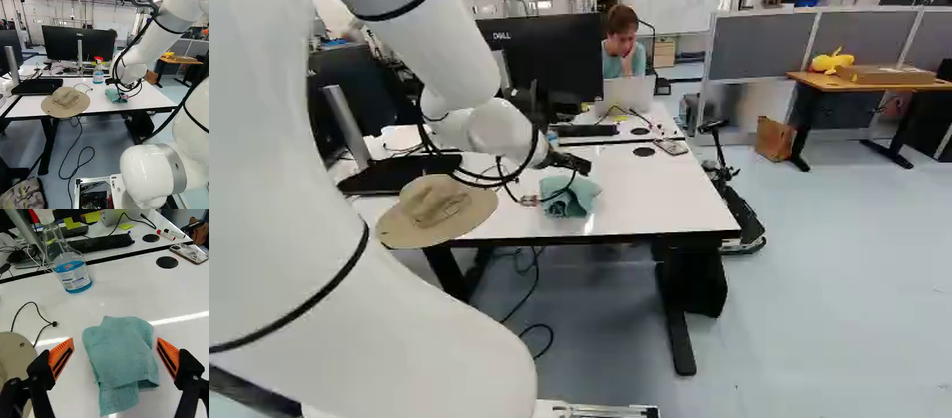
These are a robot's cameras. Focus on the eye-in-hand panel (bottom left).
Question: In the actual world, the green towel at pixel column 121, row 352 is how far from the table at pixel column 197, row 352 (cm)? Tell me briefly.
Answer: Just about 20.4 centimeters.

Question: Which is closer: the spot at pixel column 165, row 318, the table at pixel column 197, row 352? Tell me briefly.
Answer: That would be the table at pixel column 197, row 352.

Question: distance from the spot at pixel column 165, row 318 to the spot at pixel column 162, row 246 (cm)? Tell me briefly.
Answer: Approximately 41.7 centimeters.

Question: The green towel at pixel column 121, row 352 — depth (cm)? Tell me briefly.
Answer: I'd say 20.9 centimeters.

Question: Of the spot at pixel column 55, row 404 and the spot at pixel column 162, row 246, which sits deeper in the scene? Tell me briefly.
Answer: The spot at pixel column 162, row 246 is deeper.

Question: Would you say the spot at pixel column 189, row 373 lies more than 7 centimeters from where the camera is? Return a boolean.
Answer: True

